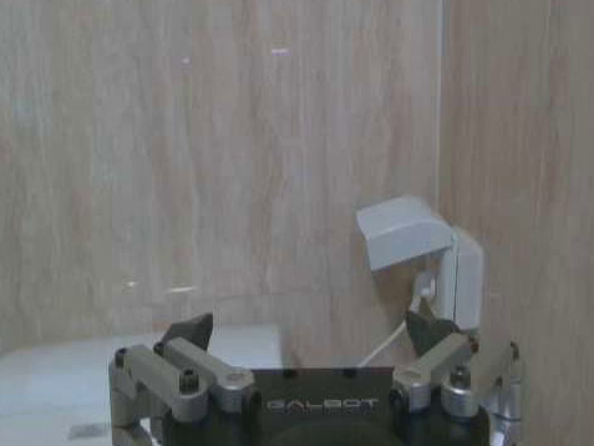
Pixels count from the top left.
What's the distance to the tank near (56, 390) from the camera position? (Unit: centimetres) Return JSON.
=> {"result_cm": 49.0}
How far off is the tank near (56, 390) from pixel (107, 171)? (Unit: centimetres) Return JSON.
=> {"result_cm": 24.0}
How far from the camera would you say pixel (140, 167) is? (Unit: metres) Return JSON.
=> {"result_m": 0.608}
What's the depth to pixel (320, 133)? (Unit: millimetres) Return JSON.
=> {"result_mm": 614}
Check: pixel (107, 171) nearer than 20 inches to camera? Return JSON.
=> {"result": false}
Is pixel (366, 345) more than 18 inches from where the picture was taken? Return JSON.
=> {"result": true}
